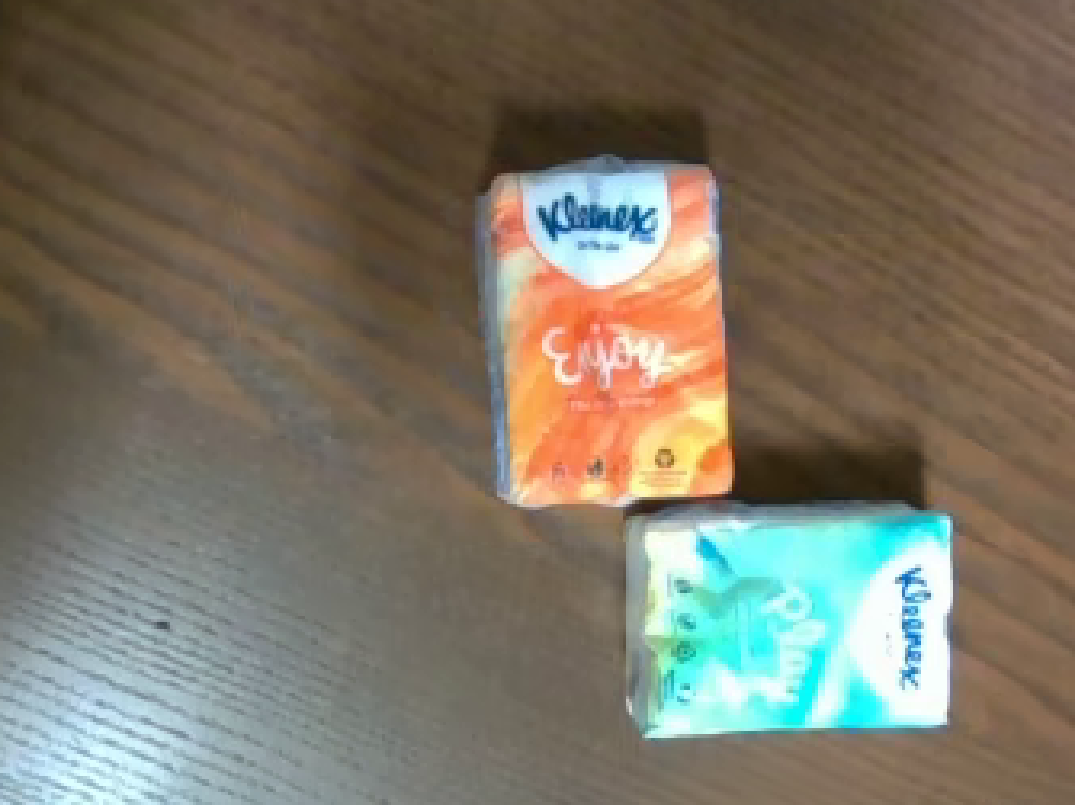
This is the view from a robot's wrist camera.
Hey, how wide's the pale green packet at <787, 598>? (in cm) around 5 cm
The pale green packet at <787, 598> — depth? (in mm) around 237 mm
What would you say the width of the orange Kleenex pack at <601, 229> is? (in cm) around 5 cm
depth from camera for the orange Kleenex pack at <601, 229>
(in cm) around 23 cm
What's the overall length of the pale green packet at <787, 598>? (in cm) around 7 cm
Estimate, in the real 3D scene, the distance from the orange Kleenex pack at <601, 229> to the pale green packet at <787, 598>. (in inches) around 4 in
